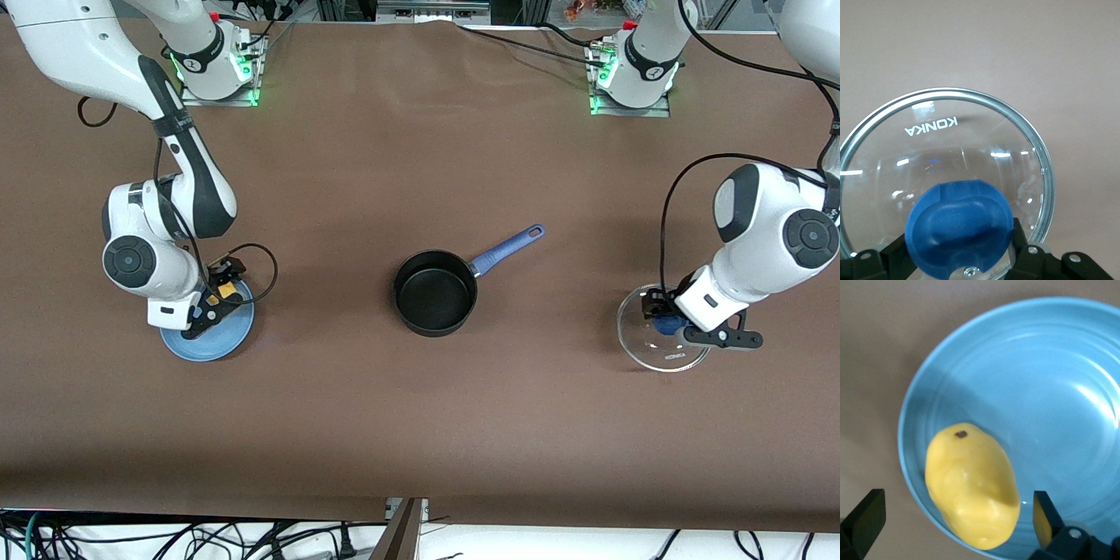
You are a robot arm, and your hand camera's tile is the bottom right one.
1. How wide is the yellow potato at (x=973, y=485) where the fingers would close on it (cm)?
5.3 cm
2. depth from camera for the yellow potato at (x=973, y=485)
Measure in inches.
Maybe 5.5 in.
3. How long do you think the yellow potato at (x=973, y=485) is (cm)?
Probably 8.1 cm.
